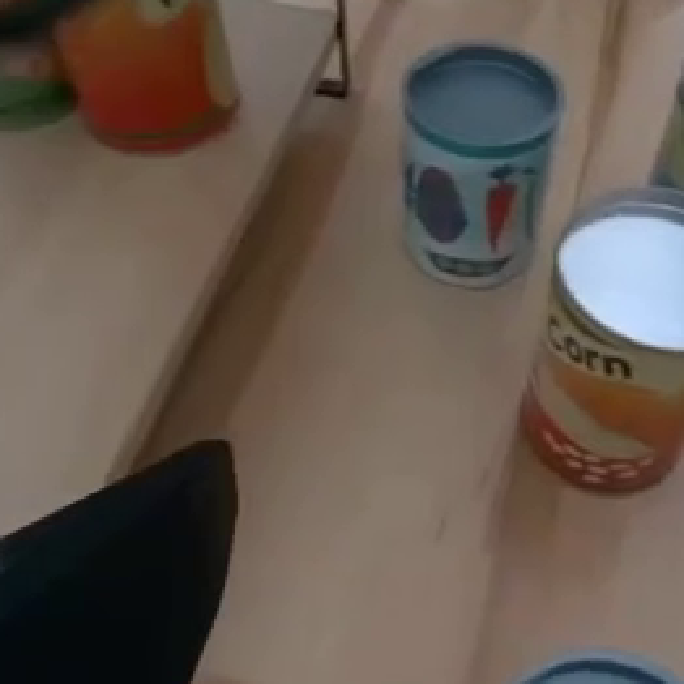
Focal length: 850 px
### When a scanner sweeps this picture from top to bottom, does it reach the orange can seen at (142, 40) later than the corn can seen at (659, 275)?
No.

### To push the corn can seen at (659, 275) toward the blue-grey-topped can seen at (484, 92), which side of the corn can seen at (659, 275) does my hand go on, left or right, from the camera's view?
Right.

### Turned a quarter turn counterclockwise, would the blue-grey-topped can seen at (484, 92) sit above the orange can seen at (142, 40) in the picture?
Yes.

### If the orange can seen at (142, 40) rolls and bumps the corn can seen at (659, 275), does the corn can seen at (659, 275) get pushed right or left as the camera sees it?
Right.

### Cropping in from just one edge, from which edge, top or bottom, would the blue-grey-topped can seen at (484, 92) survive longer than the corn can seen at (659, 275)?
Bottom.

